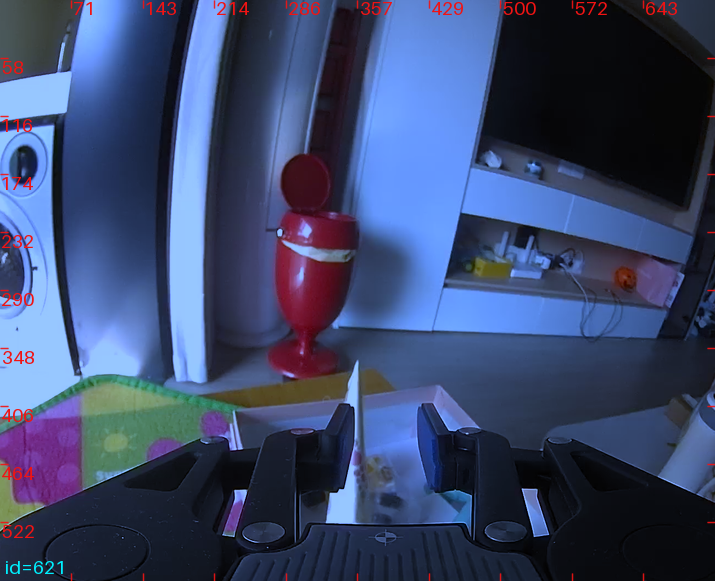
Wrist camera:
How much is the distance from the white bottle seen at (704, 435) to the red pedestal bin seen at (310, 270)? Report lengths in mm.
Close to 1023 mm.
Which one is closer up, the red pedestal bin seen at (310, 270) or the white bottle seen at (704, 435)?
The white bottle sits closer.
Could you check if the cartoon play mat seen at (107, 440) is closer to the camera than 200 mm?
no
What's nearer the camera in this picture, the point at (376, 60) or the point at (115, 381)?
That would be the point at (115, 381).
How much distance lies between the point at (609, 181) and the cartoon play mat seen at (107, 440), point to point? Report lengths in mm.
Somewhere around 2366 mm.
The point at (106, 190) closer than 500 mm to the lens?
no
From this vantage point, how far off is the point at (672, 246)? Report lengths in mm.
Depth: 1991 mm.
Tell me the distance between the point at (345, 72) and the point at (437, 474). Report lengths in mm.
Looks like 1808 mm.
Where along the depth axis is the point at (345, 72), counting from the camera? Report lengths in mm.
It's roughly 1607 mm from the lens.
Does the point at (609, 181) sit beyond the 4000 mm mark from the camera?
no
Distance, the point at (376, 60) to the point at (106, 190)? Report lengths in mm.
It comes to 1057 mm.
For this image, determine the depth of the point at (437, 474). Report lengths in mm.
Estimated at 100 mm.
